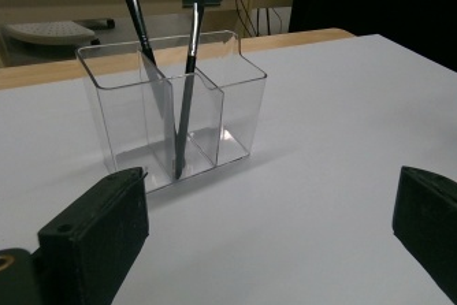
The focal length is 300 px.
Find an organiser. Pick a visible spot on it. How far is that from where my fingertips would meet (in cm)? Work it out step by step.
Where the fingertips would meet: pixel (265, 183), depth ≈ 11.4 cm
Organiser: pixel (136, 89), depth ≈ 17.8 cm
Ahead = object depth - fingertip depth = 17.8 - 11.4 = 6.4 cm
Right of the fingertips ≈ -7.2 cm
Down from the fingertips ≈ -5.2 cm
Total distance = sqrt(ahead^2 + right^2 + down^2) = sqrt(6.4^2 + (-7.2)^2 + (-5.2)^2) = 10.9 cm
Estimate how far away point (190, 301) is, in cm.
18.7
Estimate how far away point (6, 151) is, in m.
0.259
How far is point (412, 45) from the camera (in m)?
1.205
